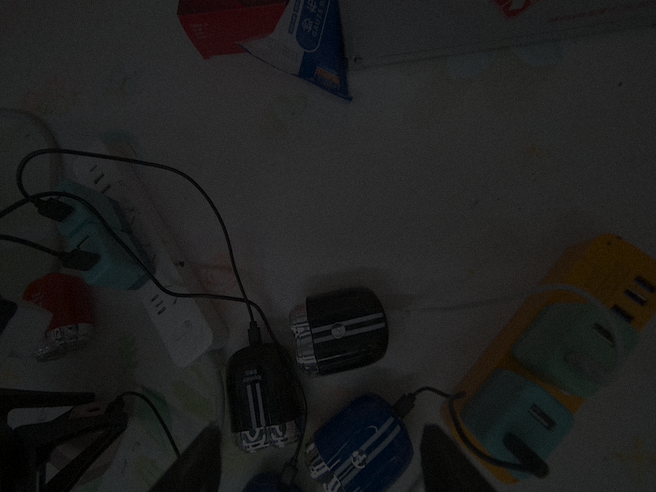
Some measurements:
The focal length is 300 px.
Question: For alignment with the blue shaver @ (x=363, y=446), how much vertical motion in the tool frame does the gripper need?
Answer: 10.2 cm down

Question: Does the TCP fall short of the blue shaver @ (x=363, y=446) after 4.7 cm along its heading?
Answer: yes

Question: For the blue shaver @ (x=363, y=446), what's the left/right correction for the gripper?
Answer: 2.8 cm right

